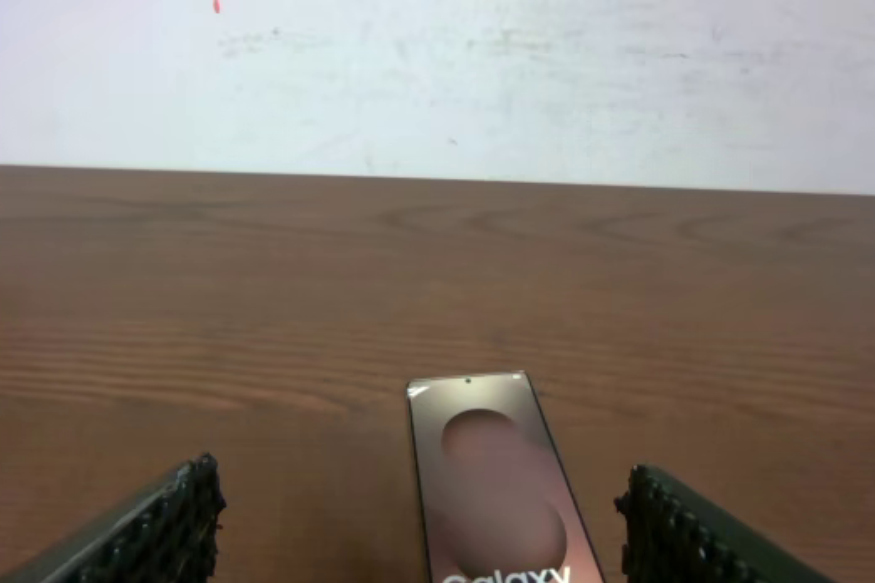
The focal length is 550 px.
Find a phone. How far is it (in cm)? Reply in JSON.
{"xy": [507, 543], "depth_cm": 24.9}
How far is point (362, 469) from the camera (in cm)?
29.0
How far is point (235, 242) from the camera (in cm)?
47.8
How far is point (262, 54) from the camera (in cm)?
52.2
